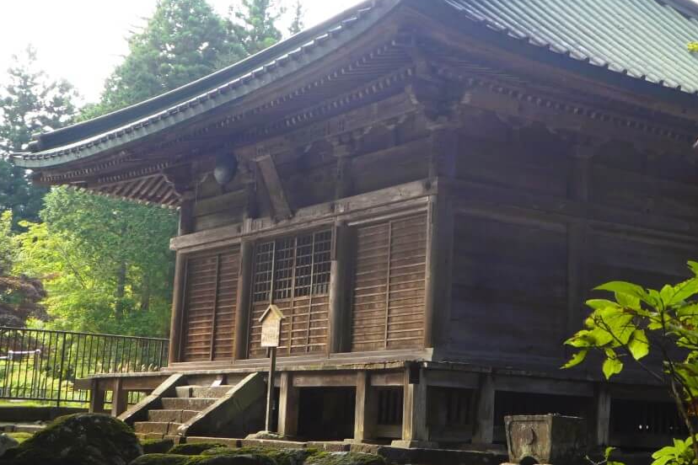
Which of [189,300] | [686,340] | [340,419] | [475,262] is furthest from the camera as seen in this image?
[189,300]

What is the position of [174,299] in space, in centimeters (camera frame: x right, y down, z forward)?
(-286, 111, 1639)

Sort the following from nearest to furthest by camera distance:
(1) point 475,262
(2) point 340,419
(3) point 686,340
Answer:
(3) point 686,340, (1) point 475,262, (2) point 340,419

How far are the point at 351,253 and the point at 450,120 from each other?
8.29 ft

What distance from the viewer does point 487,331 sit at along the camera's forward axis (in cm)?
1152

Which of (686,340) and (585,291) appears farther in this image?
(585,291)

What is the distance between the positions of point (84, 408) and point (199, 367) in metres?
5.01

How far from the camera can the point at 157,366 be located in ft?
88.2

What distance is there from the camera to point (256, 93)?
38.1ft

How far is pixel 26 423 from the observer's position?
49.3ft

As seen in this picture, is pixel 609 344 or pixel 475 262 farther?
pixel 475 262

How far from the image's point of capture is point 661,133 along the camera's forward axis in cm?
1133

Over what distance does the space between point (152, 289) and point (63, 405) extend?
34.3 ft

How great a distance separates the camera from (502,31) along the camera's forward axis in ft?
31.1

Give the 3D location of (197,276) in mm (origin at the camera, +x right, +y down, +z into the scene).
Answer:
(-2448, 720, 16110)

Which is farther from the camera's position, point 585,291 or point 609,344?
point 585,291

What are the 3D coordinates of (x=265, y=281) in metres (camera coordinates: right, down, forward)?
(-1.21, 0.72, 14.42)

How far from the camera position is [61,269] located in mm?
30929

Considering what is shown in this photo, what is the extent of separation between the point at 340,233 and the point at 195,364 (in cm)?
387

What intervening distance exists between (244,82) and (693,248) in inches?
255

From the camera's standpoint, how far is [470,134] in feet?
37.9

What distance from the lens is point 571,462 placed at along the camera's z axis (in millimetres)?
8927

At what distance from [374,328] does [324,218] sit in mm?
1727
